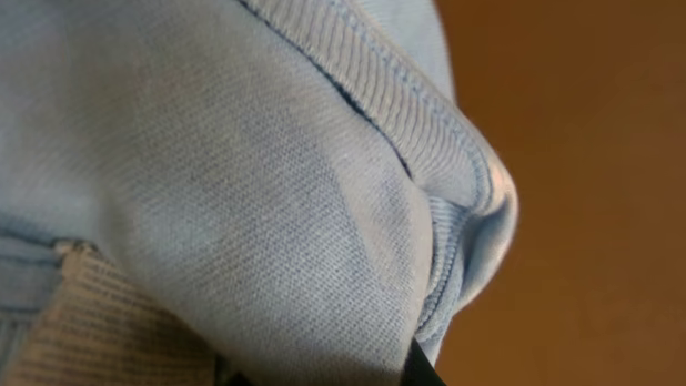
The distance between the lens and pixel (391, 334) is 0.065 metres.
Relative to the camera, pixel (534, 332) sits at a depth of 0.280 metres.
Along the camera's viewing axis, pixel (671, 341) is 0.215 metres out.
